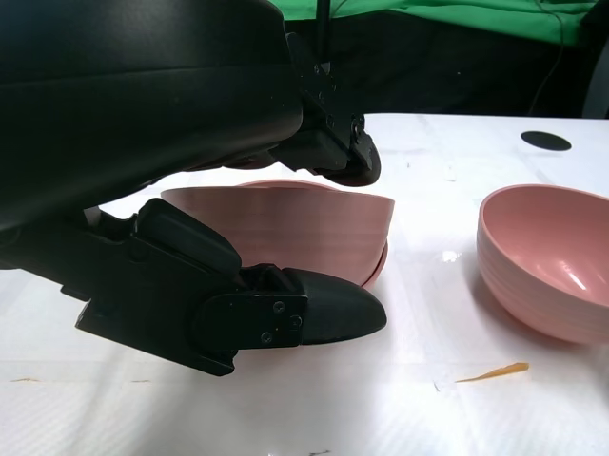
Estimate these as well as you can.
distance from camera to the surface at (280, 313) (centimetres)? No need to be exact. 10 centimetres
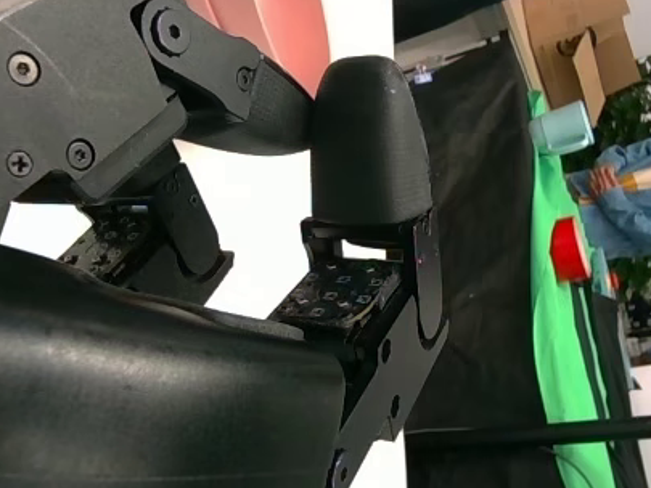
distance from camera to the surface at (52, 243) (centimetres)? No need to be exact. 27 centimetres
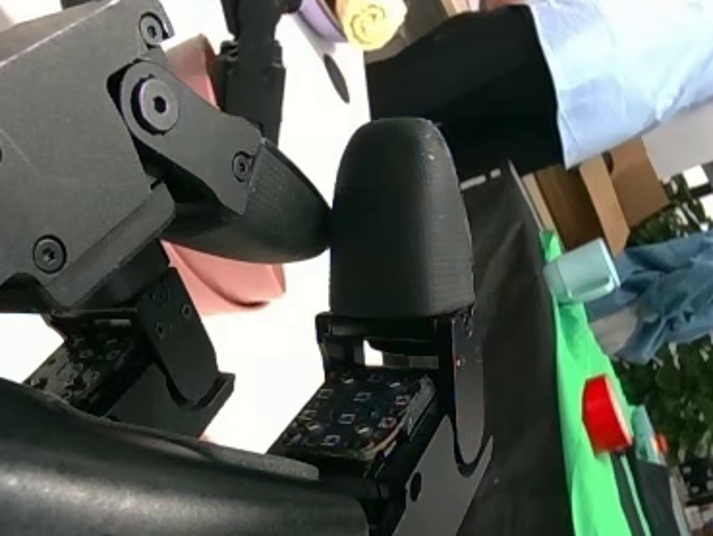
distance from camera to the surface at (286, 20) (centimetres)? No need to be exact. 74 centimetres
